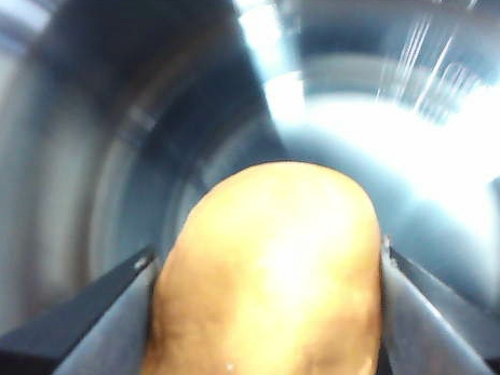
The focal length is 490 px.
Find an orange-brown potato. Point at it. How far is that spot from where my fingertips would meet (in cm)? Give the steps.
Where the fingertips would meet: pixel (266, 258), depth ≈ 13.4 cm
Orange-brown potato: pixel (266, 297), depth ≈ 9.8 cm
Ahead = object depth - fingertip depth = 9.8 - 13.4 = -3.6 cm
Right of the fingertips ≈ 0.0 cm
Down from the fingertips ≈ 0.1 cm
Straight-line distance = √(ahead² + right² + down²) = √((-3.6)² + 0.0² + 0.1²) = 3.6 cm
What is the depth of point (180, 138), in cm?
21.1
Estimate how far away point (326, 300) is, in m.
0.101
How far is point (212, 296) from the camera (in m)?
0.101
